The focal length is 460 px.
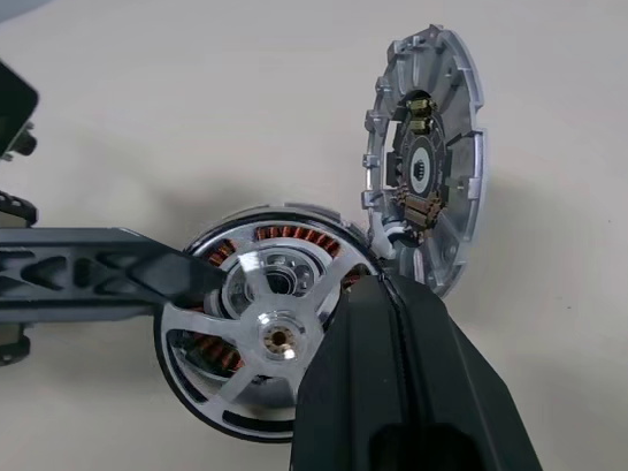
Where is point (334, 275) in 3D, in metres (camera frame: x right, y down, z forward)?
(0.006, 0.012, 0.137)

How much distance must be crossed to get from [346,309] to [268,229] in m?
0.08

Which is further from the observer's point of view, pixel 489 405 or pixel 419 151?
pixel 419 151

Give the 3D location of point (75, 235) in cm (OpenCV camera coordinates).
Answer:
(-7.1, 0.0, 13.6)

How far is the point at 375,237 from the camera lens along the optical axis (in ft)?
0.46

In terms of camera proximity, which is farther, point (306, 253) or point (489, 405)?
point (306, 253)

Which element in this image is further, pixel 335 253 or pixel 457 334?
pixel 335 253

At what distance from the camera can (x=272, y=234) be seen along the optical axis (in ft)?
0.50

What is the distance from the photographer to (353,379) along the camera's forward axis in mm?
63

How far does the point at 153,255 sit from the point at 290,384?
56mm

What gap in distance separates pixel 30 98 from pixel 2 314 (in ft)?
0.27

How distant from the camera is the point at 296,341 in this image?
130mm

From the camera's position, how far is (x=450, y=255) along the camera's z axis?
0.352ft

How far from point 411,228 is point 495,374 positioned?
6.9 cm

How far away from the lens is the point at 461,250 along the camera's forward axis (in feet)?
0.33

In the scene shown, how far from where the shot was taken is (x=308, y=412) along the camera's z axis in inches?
2.41

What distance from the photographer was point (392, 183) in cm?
14.3

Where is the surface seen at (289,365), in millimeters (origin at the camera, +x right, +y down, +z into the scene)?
(-7, 37, 129)

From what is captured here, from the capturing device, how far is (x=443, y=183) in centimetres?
11.8

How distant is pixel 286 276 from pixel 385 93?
0.07 metres
